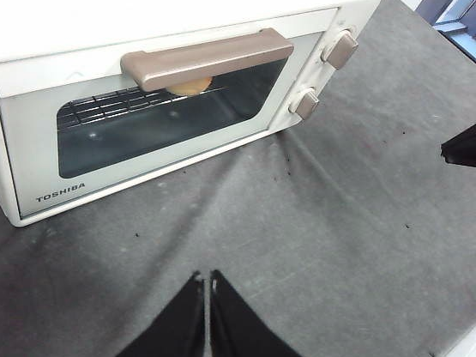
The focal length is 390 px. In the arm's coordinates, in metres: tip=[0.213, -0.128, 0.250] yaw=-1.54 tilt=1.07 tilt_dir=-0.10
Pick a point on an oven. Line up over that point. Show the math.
Oven: pixel (29, 155)
Where the gripper would land: below the picture
Gap right in the picture: about -0.105 m
Gap up in the picture: about 0.130 m
Picture right, in the arm's axes = (cos(yaw), sin(yaw)) = (cos(-1.54), sin(-1.54)) = (0.031, -1.000)
Picture up, in the arm's axes = (-sin(yaw), cos(yaw)) = (1.000, 0.031)
Move = gap right * picture right + gap up * picture up = -0.105 * (0.031, -1.000) + 0.130 * (1.000, 0.031) = (0.127, 0.109) m
Goal = tip + move = (0.213, -0.128) + (0.127, 0.109) = (0.340, -0.019) m
Length of the move = sqrt(0.127^2 + 0.109^2) = 0.167 m
Lined up to begin with (within 0.02 m)? 0.167 >= 0.02, so no
